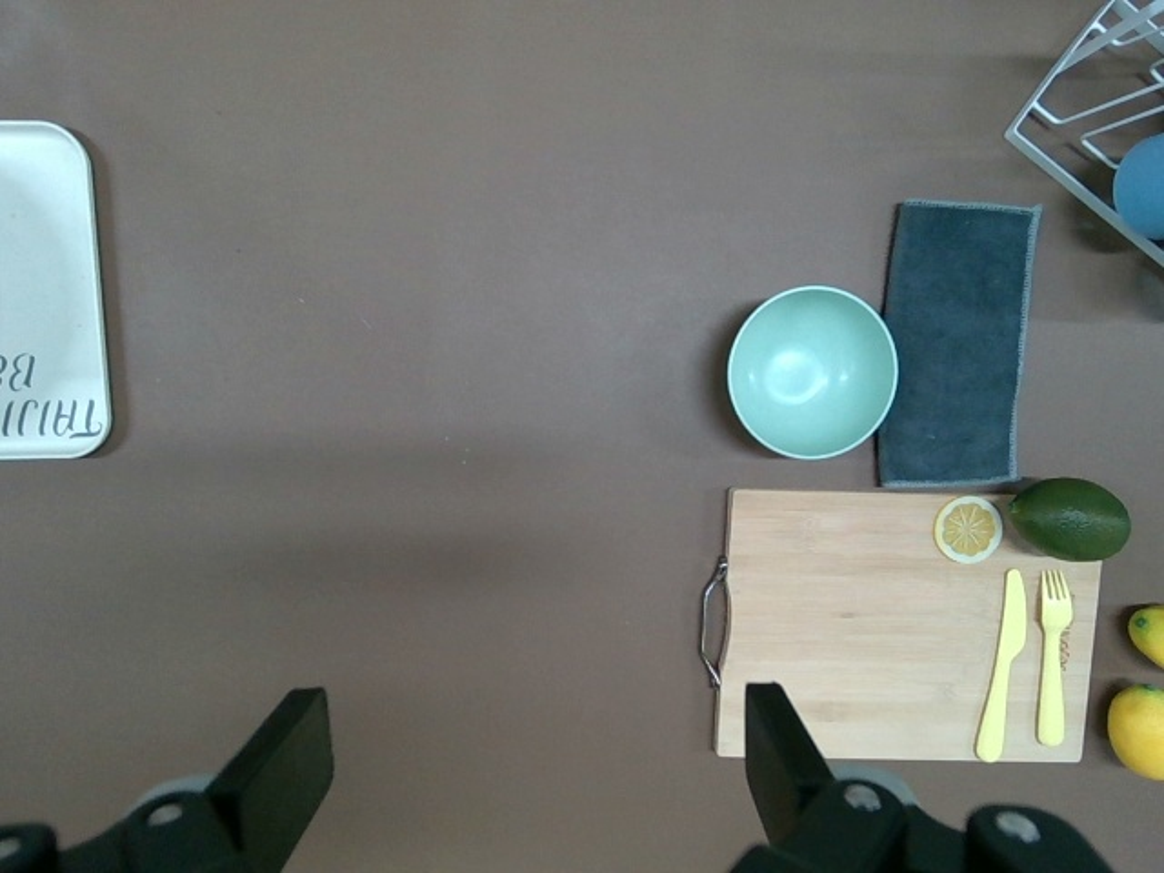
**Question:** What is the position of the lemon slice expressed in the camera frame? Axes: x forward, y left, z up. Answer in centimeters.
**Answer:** [59.6, -32.5, -7.4]

